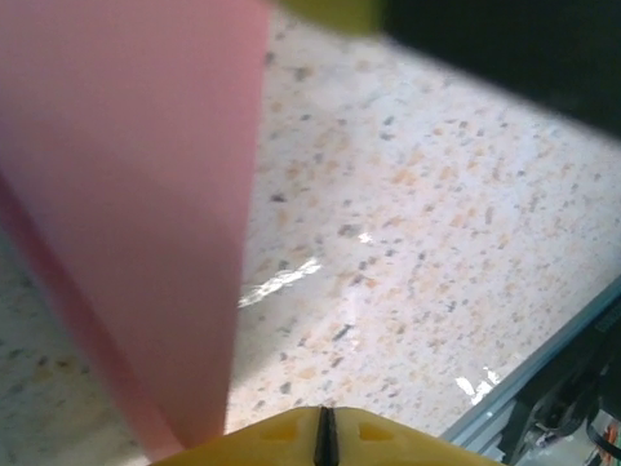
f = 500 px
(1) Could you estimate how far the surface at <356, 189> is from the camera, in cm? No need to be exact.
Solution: 10
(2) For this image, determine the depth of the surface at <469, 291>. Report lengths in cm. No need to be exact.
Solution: 15
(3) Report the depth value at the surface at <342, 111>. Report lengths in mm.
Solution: 84
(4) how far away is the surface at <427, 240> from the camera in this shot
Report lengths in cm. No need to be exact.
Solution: 12
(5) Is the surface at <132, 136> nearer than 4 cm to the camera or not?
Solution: No
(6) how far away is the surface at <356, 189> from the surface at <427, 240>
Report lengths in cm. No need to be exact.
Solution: 3
